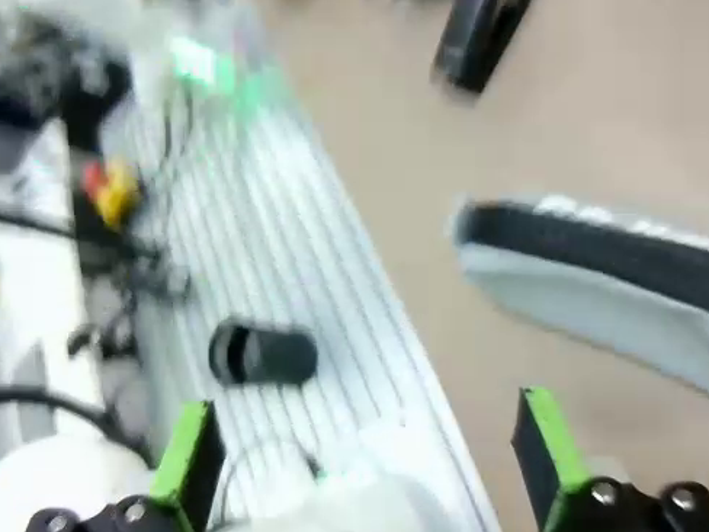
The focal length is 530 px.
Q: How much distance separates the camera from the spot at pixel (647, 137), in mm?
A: It's 316 millimetres away.
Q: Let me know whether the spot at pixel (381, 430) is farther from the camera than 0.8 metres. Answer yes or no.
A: No
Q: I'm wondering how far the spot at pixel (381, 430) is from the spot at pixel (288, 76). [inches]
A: It comes to 15.0 inches.
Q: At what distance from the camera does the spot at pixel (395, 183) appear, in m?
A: Close to 0.427 metres.
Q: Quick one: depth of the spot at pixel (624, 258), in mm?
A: 231 millimetres, roughly.
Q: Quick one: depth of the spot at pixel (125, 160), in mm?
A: Its depth is about 937 millimetres.
